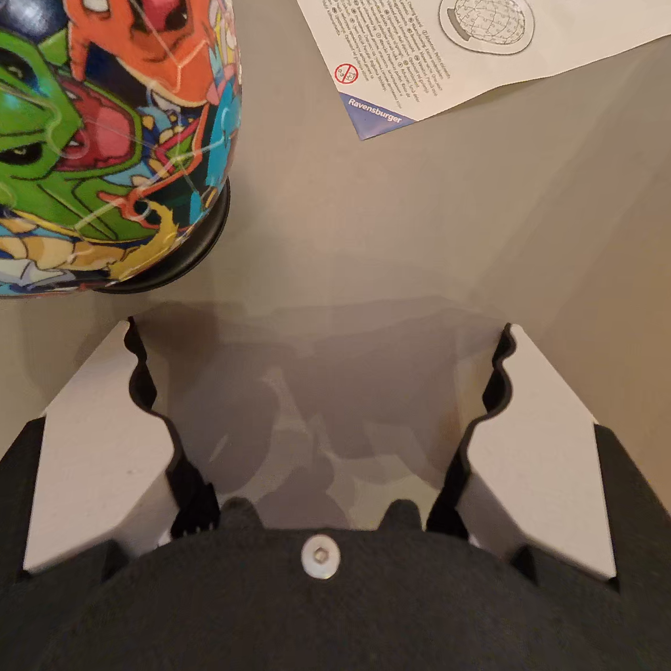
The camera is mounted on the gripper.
How much extra depth does point [129, 419] have over the puzzle ball at [75, 121]?
A. 2.1 cm B. 4.6 cm
A
i need the depth for point [120, 618]
A. 7.5 cm B. 4.1 cm
B
Relative to the camera, is point [134, 138] nearer than point [367, 359]?
A. No B. Yes
B
